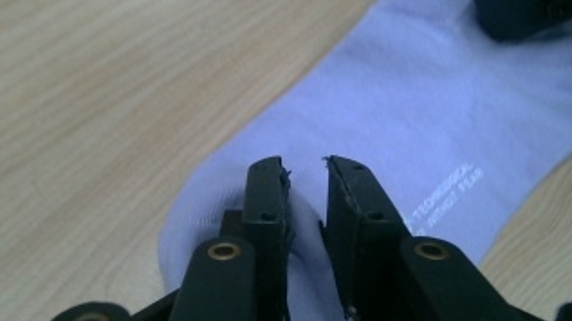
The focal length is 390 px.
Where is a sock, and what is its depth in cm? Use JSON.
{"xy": [461, 110], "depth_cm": 13.2}
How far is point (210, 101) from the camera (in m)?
0.141
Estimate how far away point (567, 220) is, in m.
0.132
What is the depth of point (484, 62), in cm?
14.2
